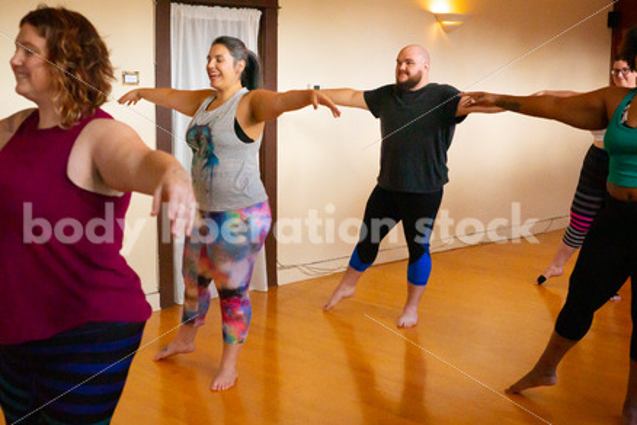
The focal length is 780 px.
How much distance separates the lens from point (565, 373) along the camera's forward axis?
3.35 meters

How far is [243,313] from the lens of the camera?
3111 millimetres

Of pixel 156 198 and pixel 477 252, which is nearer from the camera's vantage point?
pixel 156 198

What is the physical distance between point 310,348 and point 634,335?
1482mm

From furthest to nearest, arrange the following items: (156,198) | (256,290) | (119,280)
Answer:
(256,290) → (119,280) → (156,198)

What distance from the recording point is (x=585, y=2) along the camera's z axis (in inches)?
301

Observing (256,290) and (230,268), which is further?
(256,290)

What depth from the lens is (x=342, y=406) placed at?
2.92 m

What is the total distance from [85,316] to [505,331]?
2931 mm

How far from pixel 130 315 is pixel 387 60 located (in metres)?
4.41

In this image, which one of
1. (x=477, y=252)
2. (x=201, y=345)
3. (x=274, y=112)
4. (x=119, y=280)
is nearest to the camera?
(x=119, y=280)

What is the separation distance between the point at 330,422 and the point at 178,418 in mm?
549

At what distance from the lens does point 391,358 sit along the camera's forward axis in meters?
3.51

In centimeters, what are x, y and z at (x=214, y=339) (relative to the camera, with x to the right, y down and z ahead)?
(-51, 62, 378)

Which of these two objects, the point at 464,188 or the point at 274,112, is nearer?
the point at 274,112

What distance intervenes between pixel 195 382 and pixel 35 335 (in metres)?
1.78

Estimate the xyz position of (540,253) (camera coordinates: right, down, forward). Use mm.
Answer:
(1727, 325, 6187)

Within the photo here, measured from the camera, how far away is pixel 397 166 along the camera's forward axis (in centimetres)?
387

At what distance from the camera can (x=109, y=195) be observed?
149 centimetres

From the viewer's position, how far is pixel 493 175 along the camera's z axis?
22.0 feet

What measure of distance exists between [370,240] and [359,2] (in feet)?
6.55

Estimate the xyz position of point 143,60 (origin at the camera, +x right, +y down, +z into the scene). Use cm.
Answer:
(-94, -82, 418)

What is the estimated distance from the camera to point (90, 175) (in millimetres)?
1448
